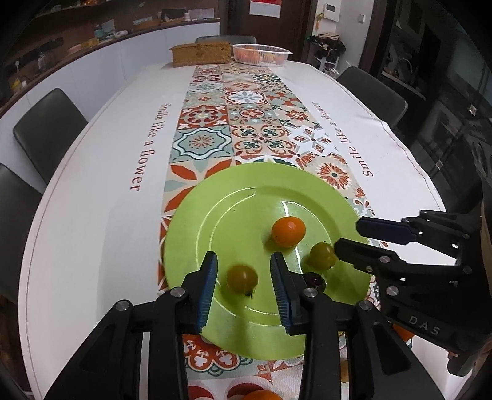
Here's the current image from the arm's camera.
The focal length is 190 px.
For reaching the white basket at (253,54), does the green plate at (228,215) go up or down in the picture?
Up.

The white basket at (253,54) remains still. In the picture, must the orange at (287,230) travel down or up to get to it?
Up.

Which way, closer to the camera or farther from it, must the white basket at (253,54) be carried to arrive at the green plate at (228,215)?
Closer.

To get to the green plate at (228,215), which way along the depth axis does the wicker box at (216,52) move, closer to the camera or farther from it?
Closer.

